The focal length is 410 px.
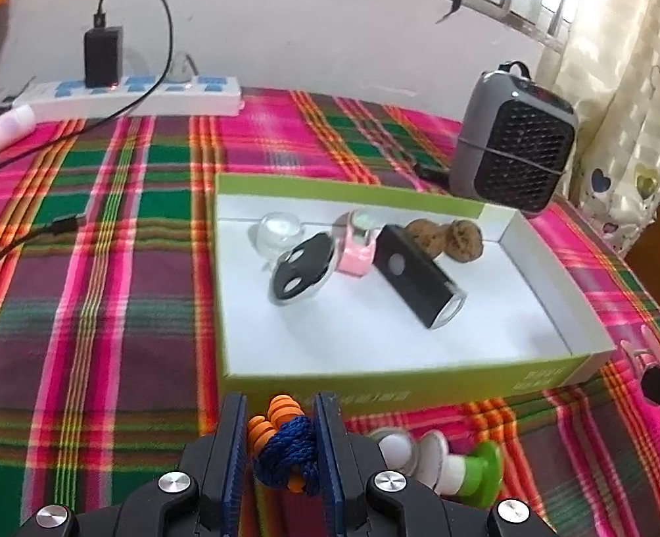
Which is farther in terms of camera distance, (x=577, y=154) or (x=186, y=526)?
(x=577, y=154)

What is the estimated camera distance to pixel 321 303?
22.3 cm

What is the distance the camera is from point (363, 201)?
27.1 cm

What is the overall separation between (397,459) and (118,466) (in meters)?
0.108

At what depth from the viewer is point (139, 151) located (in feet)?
1.012

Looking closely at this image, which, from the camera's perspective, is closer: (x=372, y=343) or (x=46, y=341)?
(x=46, y=341)

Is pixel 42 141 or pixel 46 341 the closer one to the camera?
pixel 46 341

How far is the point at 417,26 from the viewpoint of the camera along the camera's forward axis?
559 millimetres

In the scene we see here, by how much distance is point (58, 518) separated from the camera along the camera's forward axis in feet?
0.173

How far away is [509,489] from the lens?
0.163 meters

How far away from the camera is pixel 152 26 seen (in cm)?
45.4

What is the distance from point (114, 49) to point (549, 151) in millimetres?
435

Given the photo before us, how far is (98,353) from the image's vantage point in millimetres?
163

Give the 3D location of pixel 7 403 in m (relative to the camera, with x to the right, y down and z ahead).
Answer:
(-0.141, 0.058, 0.129)

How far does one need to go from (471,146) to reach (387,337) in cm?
20.8

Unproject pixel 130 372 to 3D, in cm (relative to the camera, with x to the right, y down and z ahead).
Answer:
(-8.9, 4.6, 16.1)

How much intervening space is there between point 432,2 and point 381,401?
62.4 cm

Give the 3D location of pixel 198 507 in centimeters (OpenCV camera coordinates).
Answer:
(-2.5, 4.8, 6.7)

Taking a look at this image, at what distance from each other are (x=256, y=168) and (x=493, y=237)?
206 millimetres

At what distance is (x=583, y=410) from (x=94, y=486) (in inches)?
10.66

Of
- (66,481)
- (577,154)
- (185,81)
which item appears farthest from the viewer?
(577,154)

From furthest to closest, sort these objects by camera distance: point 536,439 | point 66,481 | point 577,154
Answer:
point 577,154
point 536,439
point 66,481

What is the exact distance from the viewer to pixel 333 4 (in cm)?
50.9
